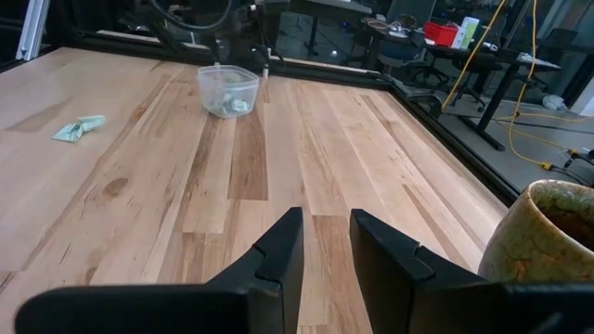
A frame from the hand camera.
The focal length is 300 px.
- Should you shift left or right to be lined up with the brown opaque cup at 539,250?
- right
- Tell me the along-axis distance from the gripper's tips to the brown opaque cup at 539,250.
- about 5.6cm
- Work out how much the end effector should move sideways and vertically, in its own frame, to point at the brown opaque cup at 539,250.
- right: 13.3cm, down: 5.5cm
